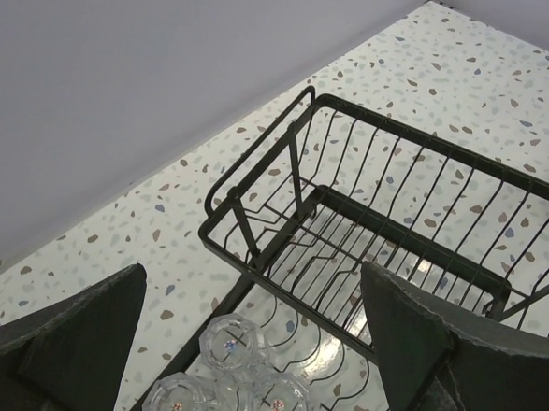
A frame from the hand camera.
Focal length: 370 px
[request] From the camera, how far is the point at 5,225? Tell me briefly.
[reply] The depth is 58.7 cm.
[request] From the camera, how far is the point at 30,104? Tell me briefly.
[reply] The depth is 49.1 cm.
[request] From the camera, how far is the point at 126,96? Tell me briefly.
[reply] The depth is 57.3 cm.
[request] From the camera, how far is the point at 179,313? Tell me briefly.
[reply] The depth is 53.1 cm.
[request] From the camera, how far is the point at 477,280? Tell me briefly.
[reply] The depth is 46.5 cm.
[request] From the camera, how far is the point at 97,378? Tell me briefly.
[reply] The depth is 10.5 cm.
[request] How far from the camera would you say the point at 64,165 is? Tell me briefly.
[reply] The point at 64,165 sits about 58.3 cm away.
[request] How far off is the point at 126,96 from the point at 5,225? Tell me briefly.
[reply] Approximately 29.1 cm.
